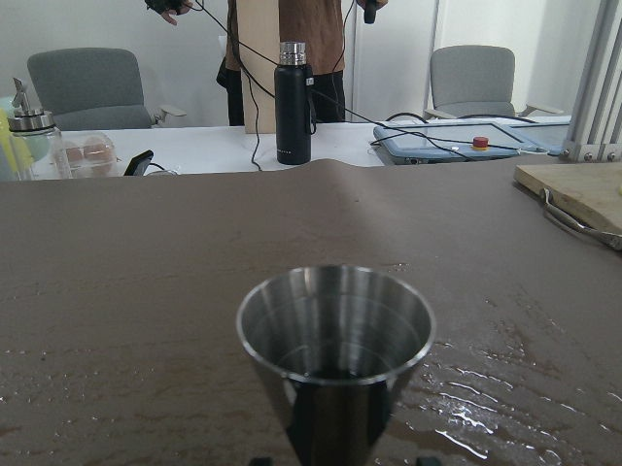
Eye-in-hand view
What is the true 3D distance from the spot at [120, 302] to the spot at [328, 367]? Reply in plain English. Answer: Going straight from the spot at [120, 302] to the spot at [328, 367] covers 21.9 cm.
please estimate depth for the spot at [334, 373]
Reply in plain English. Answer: The range from the camera to the spot at [334, 373] is 13.8 cm.
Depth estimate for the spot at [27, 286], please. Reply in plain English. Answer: The depth of the spot at [27, 286] is 32.7 cm.
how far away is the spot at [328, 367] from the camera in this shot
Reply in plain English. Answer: Relative to the camera, the spot at [328, 367] sits at a depth of 13.8 cm.
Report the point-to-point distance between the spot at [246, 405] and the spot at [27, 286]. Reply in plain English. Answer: Straight-line distance, the spot at [246, 405] to the spot at [27, 286]: 20.4 cm.
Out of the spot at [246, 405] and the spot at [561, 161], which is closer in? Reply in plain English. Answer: Of the spot at [246, 405] and the spot at [561, 161], the lower depth value goes to the spot at [246, 405].
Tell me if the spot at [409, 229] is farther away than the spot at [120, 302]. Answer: Yep.
